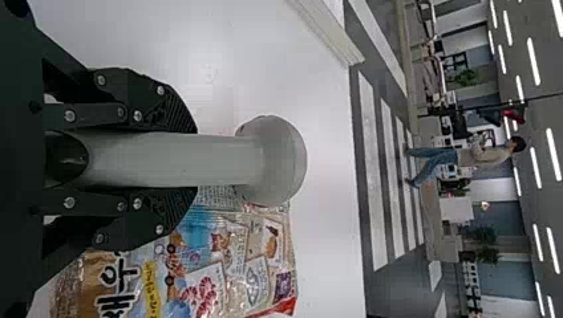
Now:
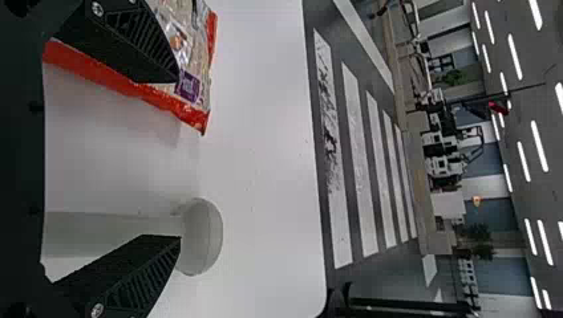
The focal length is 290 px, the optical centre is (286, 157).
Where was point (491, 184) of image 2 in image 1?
[499, 187]
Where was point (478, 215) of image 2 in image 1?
[484, 218]
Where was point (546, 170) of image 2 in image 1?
[559, 179]
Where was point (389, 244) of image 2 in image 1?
[398, 254]
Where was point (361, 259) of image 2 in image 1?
[372, 273]
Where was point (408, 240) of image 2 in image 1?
[415, 247]
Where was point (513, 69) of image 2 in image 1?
[530, 74]
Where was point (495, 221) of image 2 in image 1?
[501, 224]
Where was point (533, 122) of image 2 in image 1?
[548, 129]
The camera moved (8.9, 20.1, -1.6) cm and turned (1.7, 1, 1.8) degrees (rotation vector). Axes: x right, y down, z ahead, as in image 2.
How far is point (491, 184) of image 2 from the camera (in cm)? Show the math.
Same point in image 1: (499, 187)
Lens distortion: small
With the camera's turn undone = (499, 187) rotated by (-1.7, -1, -1.8) degrees = (493, 189)
Disparity in y = 189 - 184 = 5 px, too small to triangulate
Depth ~ 1258.5 cm
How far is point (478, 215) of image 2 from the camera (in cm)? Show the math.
Same point in image 1: (484, 218)
Lens distortion: small
With the camera's turn undone = (484, 218) rotated by (-1.7, -1, -1.8) degrees = (480, 220)
Disparity in y = 220 - 215 = 5 px, too small to triangulate
Depth ~ 1276.8 cm
